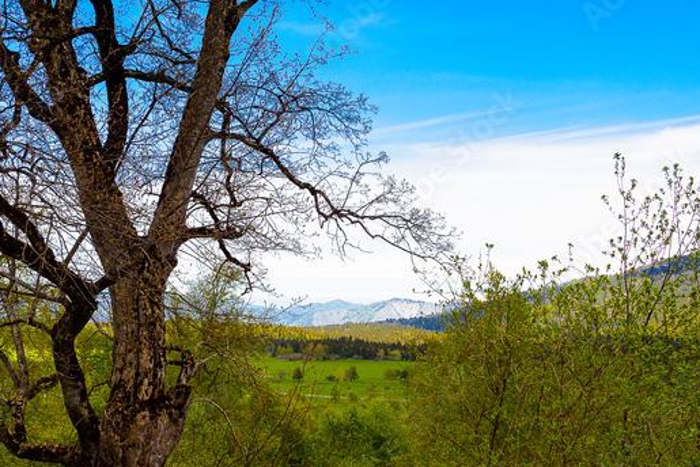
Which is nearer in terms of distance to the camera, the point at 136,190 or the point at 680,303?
the point at 136,190

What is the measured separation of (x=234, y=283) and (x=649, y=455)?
522 cm

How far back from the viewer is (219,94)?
7490 millimetres

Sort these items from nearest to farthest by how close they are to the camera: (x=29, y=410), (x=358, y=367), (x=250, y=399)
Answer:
(x=250, y=399)
(x=29, y=410)
(x=358, y=367)

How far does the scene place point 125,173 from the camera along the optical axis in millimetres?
6154

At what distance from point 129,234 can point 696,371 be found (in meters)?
7.26

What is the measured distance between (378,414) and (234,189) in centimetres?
2985

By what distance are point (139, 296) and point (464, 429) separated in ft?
15.8

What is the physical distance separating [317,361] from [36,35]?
411 cm

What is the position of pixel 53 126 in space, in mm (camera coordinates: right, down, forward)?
(-2732, -980, 5715)

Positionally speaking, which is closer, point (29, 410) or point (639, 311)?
point (639, 311)

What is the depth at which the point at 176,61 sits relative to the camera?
7449 millimetres

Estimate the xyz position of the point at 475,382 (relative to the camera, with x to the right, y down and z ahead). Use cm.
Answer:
(155, 189, 858)

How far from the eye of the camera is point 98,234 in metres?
5.55

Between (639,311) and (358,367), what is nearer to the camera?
(639,311)

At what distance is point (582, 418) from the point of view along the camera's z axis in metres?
7.55

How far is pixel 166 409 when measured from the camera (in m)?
7.07

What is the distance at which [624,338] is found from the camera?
8.79m

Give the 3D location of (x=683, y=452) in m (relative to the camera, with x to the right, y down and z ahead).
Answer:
(3.82, 2.54, 8.08)

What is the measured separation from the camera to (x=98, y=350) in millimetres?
15119

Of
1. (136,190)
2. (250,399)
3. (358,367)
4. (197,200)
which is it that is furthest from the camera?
(358,367)

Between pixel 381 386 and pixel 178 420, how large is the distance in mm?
15018

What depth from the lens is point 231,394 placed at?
960cm
